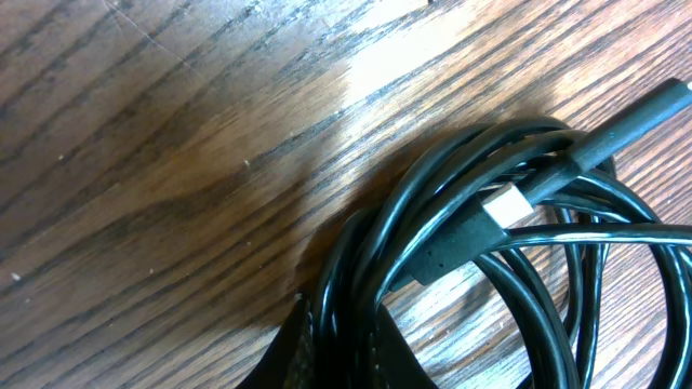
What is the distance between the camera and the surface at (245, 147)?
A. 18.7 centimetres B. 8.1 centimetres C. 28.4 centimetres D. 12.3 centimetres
B. 8.1 centimetres

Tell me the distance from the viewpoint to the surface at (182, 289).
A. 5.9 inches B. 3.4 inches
B. 3.4 inches

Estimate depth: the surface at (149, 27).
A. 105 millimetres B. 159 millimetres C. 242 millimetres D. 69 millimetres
D. 69 millimetres

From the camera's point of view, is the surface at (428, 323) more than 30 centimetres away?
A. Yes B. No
B. No

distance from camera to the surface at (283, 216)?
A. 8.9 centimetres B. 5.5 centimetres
A. 8.9 centimetres

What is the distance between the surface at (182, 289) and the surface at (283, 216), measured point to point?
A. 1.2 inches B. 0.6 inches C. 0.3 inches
A. 1.2 inches

